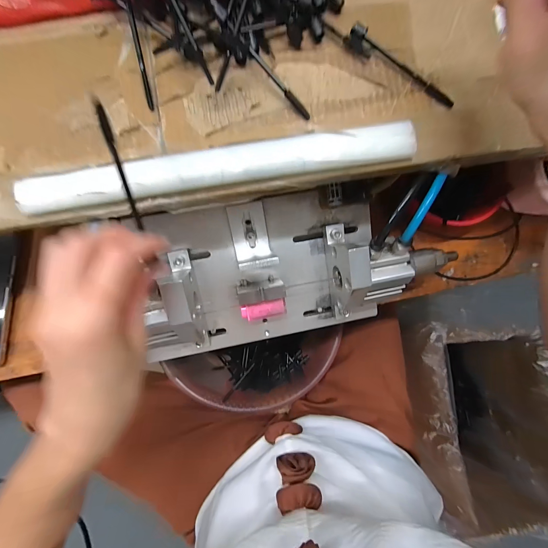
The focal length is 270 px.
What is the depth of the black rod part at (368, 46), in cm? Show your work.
Edge pixels: (323, 22), (453, 107)
Real size ≈ 12.4 cm
Size in the image = √((453 - 323)² + (107 - 22)²) = 155 px
Distance = focal length × real size / size in the image = 270 × 12.4 / 155 = 21.6 cm
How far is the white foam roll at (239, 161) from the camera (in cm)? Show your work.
Edge pixels: (13, 198), (416, 138)
Real size ≈ 30.4 cm
Size in the image = √((416 - 13)² + (198 - 138)²) = 407 px
Distance = focal length × real size / size in the image = 270 × 30.4 / 407 = 20.2 cm
